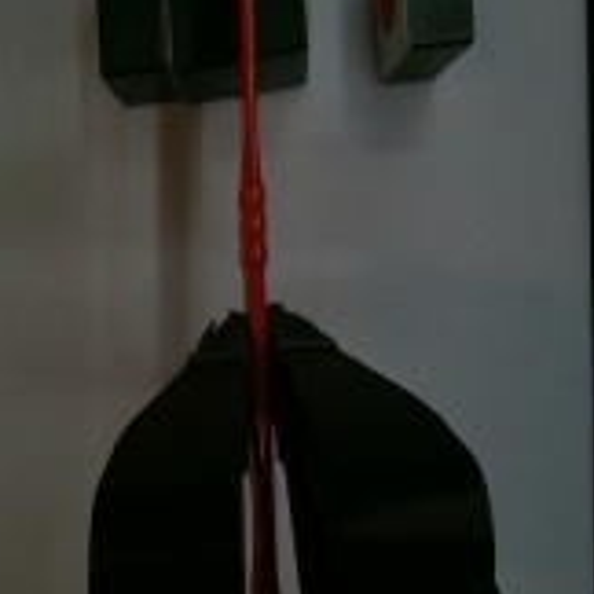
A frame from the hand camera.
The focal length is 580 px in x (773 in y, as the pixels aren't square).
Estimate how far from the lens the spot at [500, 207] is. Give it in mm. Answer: Around 219 mm.
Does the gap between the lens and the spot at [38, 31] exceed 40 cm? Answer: No.
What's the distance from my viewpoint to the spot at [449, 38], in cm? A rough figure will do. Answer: Around 18 cm.
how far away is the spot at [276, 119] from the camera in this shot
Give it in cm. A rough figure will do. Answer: Around 21 cm.
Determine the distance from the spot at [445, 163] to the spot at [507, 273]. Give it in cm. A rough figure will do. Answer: Around 4 cm.
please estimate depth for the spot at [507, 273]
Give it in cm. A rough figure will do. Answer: Around 22 cm.
